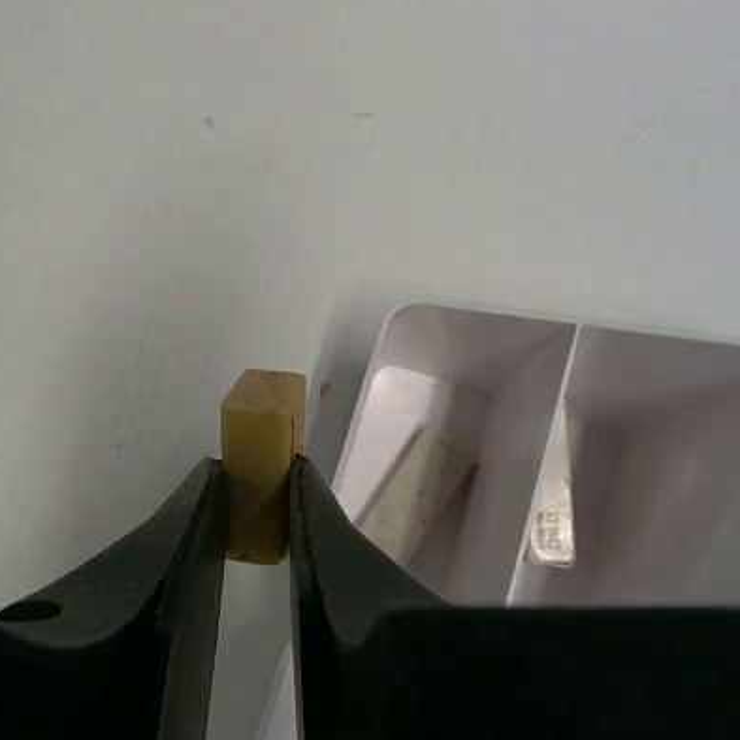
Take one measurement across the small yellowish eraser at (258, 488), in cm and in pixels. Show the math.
Real span ≈ 3.8 cm
Opposite edges: (255, 561), (264, 371)
Span in the image = √((264 − 255)² + (561 − 371)²) = 190 px
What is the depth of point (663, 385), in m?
0.208
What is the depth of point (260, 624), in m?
0.263
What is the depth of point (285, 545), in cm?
14.2
